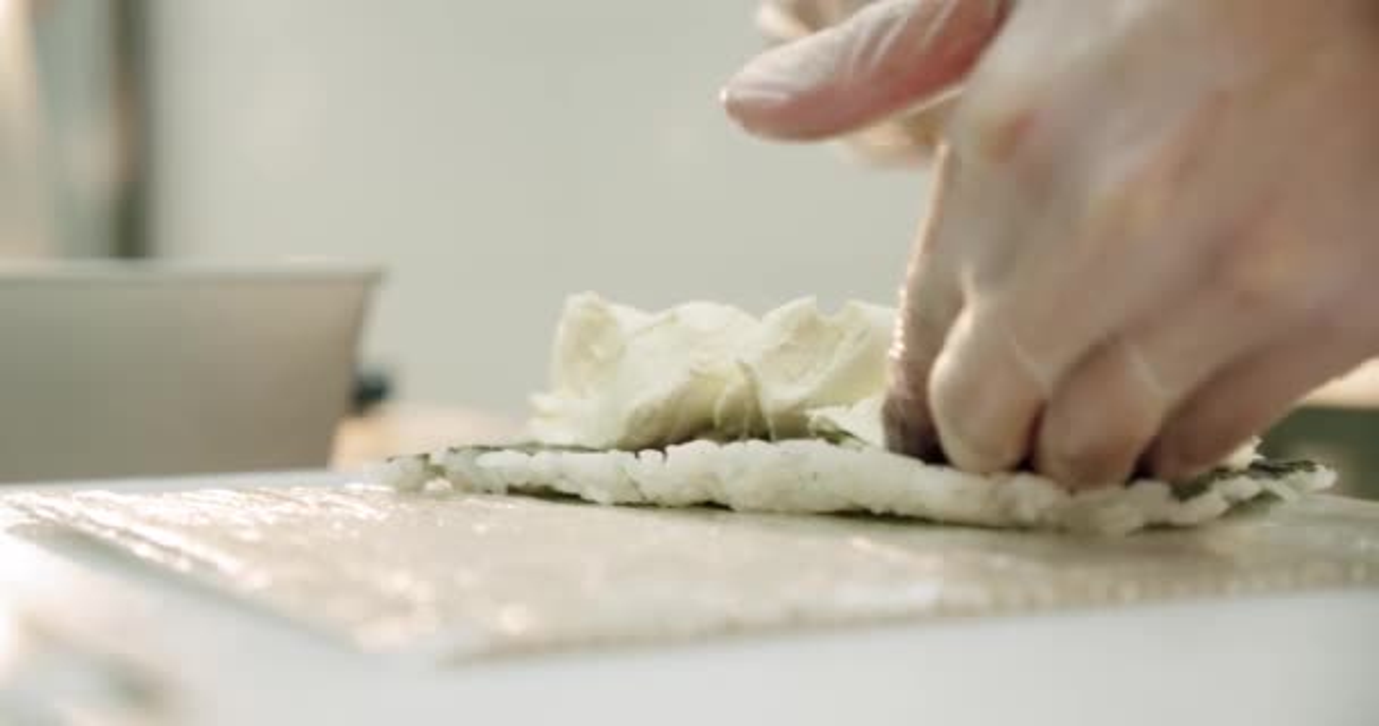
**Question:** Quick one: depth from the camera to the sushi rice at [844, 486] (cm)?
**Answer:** 50.3

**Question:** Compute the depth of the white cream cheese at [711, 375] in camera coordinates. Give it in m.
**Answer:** 0.562

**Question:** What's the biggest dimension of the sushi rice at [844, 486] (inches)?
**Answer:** 7.2

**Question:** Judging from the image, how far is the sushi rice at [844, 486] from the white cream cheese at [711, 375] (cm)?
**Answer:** 6.7

